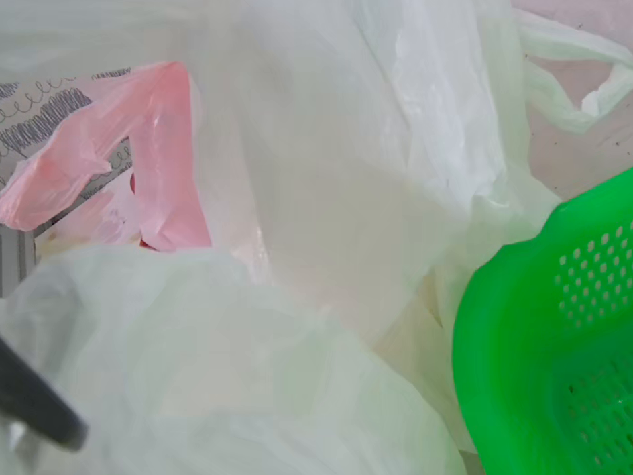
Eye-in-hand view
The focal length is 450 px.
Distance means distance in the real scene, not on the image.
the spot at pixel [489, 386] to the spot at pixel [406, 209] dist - 84 millimeters.
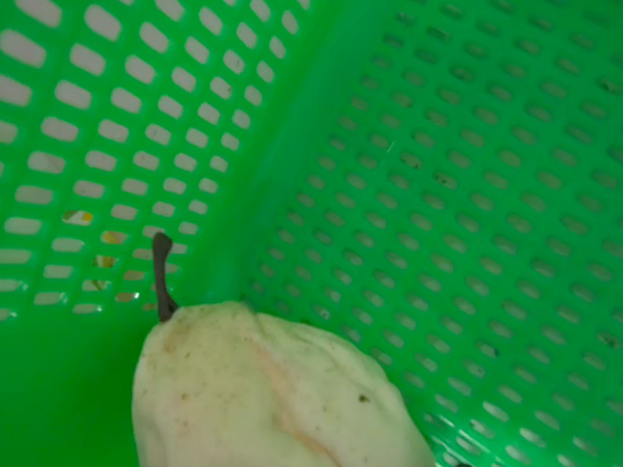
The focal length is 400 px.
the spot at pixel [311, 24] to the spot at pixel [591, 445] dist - 140 millimeters.
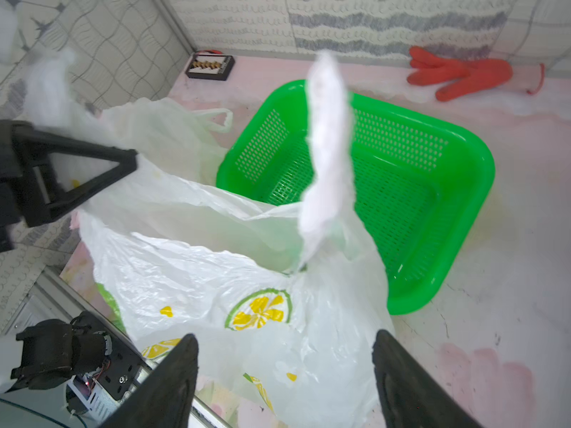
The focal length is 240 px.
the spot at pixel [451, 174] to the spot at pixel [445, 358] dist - 246 millimeters.
